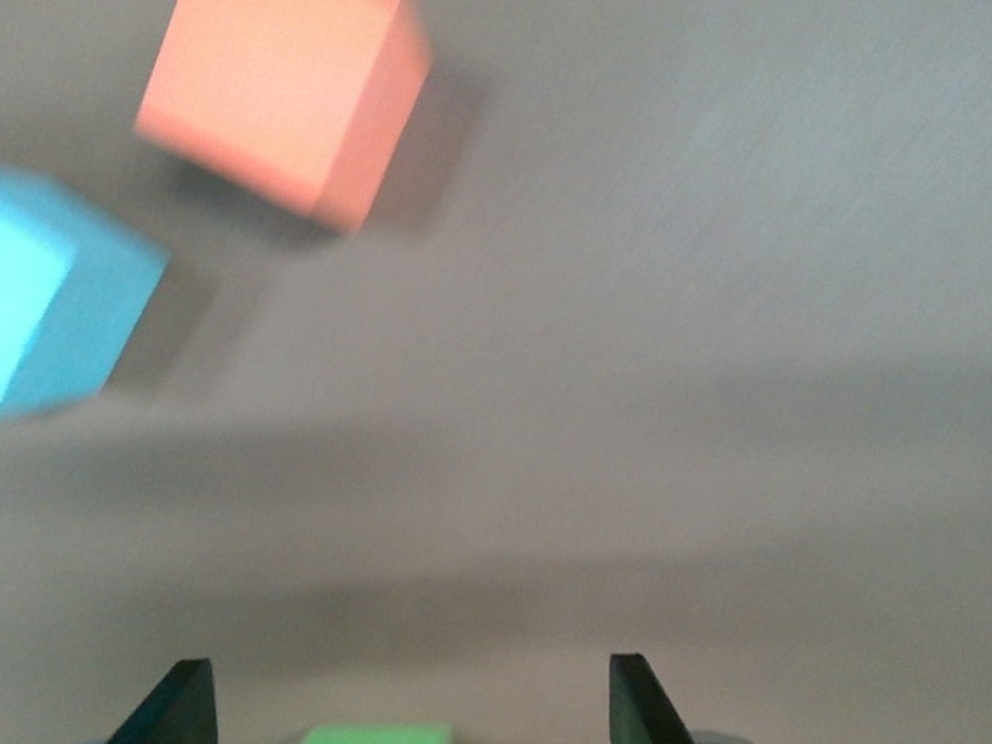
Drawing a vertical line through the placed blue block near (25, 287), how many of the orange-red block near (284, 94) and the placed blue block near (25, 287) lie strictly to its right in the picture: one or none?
one
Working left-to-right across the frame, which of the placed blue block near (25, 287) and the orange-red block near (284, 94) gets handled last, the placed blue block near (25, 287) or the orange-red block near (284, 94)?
the orange-red block
